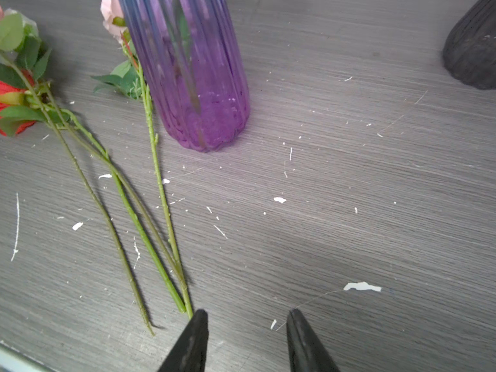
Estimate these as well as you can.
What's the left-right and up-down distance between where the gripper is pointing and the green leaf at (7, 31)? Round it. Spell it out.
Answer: Left twelve inches; up five inches
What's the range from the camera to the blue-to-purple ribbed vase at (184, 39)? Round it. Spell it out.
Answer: Seven inches
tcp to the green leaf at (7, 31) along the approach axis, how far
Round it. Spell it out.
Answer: Eleven inches
